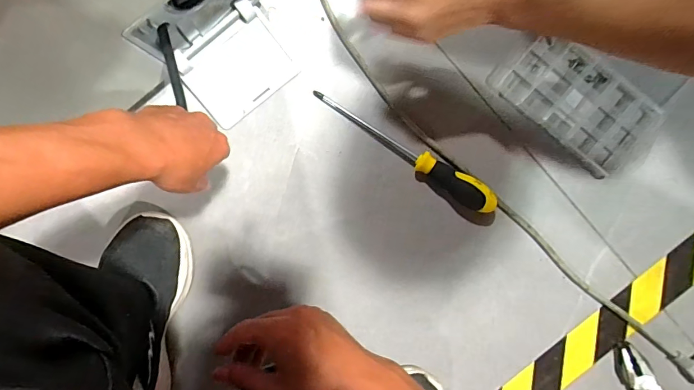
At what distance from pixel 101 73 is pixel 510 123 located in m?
0.44

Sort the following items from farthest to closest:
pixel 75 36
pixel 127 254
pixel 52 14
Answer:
pixel 127 254, pixel 75 36, pixel 52 14

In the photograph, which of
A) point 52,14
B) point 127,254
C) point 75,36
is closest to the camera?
point 52,14

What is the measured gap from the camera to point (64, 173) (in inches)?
8.91

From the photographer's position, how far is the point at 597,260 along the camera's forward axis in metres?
0.48

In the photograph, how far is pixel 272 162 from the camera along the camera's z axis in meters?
0.49

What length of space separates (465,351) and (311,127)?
32.9 centimetres

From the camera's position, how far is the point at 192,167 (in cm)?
31.6

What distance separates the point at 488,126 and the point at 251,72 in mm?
292

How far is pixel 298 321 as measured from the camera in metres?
0.31

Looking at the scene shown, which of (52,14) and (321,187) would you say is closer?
(52,14)

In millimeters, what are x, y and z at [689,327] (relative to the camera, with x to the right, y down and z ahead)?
(427, 166, 507)

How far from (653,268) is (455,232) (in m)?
0.24

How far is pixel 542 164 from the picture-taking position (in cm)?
47.9

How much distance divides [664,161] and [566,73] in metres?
0.17

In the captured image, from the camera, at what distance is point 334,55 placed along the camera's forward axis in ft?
1.61

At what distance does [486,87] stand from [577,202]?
0.18 m

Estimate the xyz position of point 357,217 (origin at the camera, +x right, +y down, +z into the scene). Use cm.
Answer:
(1.3, 2.7, 49.5)

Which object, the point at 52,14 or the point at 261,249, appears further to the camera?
the point at 261,249

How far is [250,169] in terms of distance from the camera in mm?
493

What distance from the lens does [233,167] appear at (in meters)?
0.49

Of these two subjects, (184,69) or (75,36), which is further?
(184,69)

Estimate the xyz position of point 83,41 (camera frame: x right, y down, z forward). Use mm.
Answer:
(-225, -132, 346)
